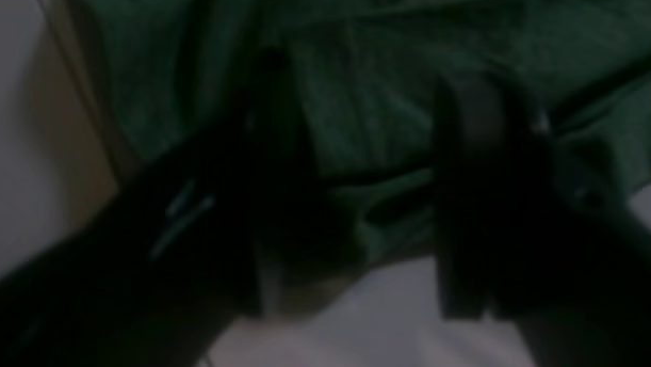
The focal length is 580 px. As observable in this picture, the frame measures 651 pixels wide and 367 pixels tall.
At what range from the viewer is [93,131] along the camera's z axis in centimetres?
18.3

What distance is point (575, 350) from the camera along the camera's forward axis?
77mm

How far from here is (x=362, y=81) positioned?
7.49 inches

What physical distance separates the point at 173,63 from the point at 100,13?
27mm

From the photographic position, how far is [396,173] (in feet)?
0.616

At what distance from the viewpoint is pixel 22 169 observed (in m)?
0.179

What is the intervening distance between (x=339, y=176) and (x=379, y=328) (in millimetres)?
50

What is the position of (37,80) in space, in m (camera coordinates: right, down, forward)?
(-0.087, -0.032, 0.183)

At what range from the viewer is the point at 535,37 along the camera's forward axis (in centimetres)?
20.5

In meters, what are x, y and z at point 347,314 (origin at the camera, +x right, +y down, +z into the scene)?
(0.008, 0.041, 0.188)

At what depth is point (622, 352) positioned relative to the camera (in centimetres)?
6.7

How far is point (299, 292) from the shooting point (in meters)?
0.187

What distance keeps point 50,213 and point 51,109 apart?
0.103 ft

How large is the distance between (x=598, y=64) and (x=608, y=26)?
17 millimetres

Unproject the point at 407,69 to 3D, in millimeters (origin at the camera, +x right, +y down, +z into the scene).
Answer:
(28, -39, 194)

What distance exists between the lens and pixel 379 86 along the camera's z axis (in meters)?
0.191

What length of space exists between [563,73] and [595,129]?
2.4 cm

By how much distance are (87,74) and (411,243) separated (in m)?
0.115
